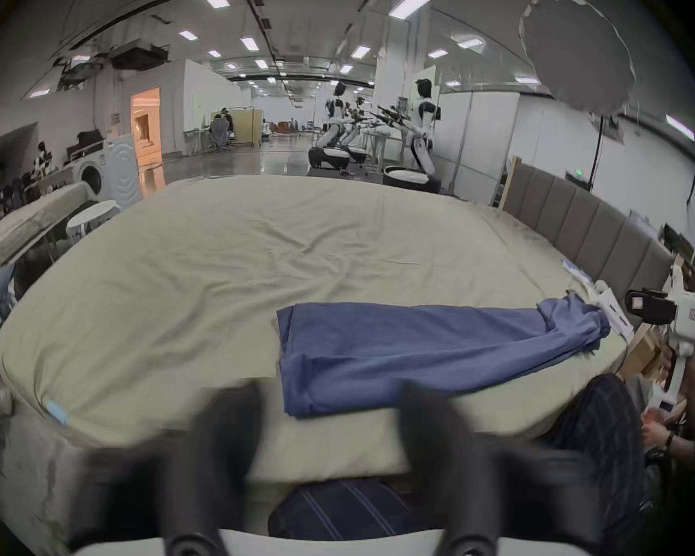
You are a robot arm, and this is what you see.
Operator: Compared with the spot at [285, 478], is the spot at [337, 278] farther from the camera?
(A) Yes
(B) No
Robot: (A) Yes
Operator: Give me the range from the camera to the spot at [412, 283].
(A) 42 centimetres
(B) 67 centimetres
(C) 105 centimetres
Robot: (A) 42 centimetres
Operator: What's the distance to the spot at [249, 159] from the camera position?
(A) 216 centimetres
(B) 450 centimetres
Robot: (B) 450 centimetres
Operator: Estimate the camera's range to the spot at [309, 332].
(A) 27 centimetres
(B) 110 centimetres
(C) 14 centimetres
(D) 55 centimetres
Robot: (A) 27 centimetres
